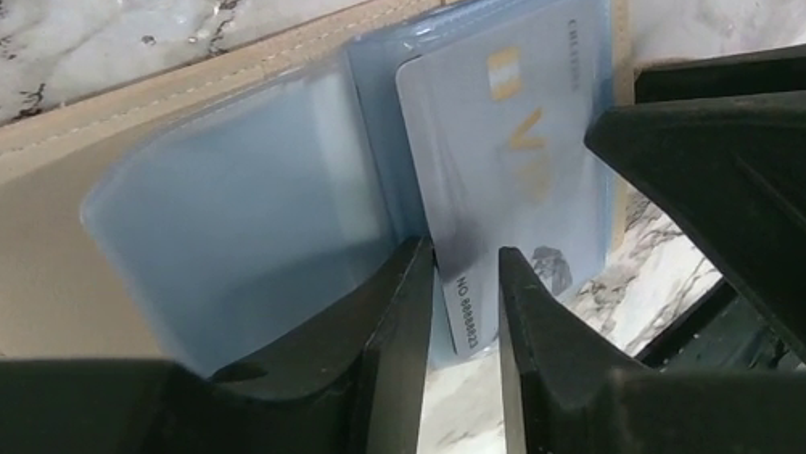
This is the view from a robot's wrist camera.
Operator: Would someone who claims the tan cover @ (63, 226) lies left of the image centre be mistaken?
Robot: no
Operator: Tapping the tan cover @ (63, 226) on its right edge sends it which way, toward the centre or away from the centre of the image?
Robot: away from the centre
